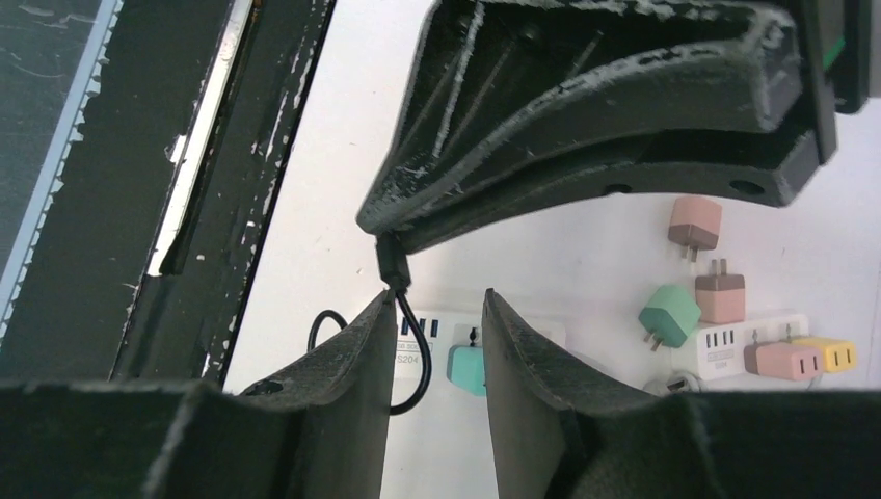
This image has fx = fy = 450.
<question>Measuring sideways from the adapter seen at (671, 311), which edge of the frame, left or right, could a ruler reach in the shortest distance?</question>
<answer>right</answer>
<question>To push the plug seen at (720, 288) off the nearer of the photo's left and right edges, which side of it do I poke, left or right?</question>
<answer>left</answer>
